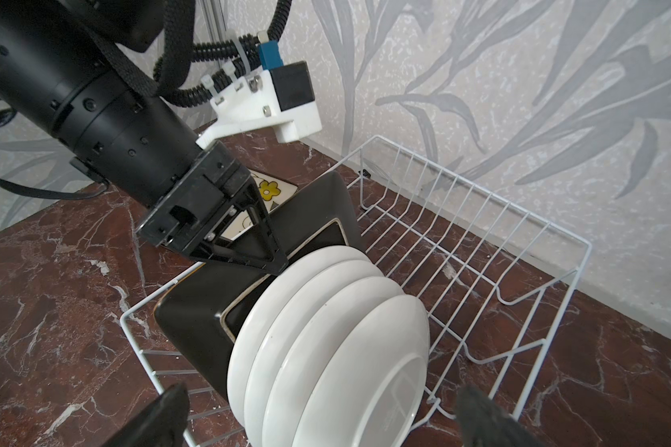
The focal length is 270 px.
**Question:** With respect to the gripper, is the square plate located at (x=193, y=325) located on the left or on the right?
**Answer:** left

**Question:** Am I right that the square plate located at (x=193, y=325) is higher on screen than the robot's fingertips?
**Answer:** yes

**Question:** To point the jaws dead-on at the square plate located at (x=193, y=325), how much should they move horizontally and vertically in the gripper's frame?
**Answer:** 3.6 inches left, 2.1 inches down

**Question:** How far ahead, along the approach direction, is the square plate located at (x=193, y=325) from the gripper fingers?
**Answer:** 3.6 inches

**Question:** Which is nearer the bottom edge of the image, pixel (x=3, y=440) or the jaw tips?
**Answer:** pixel (x=3, y=440)

